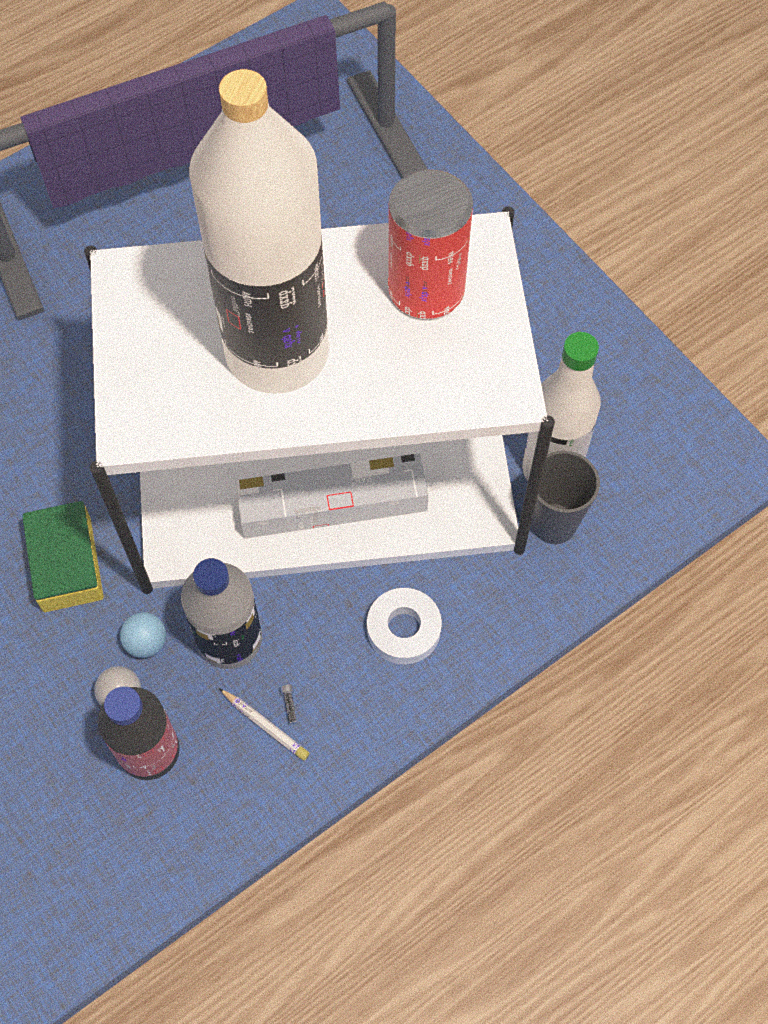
Prompt: From the camera, how far is the bolt at 289,702? [metres]
Response: 1.28 metres

Prompt: please estimate depth for the bottle at 138,732
[metres]
Response: 1.16 metres

Prompt: Estimate how far from the lens the sponge at 62,556 is. [metres]
Response: 1.32 metres

Prompt: Estimate how far from the lens the can at 428,243 is. [metres]
Response: 1.06 metres

Prompt: Range to the point at 425,621? [metres]
Response: 1.31 metres

Prompt: Measure how far the bottle at 138,732 and the can at 428,243 are from each other. [metres]
Response: 0.47 metres

Prompt: Say the depth of the point at 69,127. [metres]
Response: 1.36 metres

Prompt: What's nearer the camera in this picture, the point at 166,596 or the point at 190,374?
Response: The point at 190,374

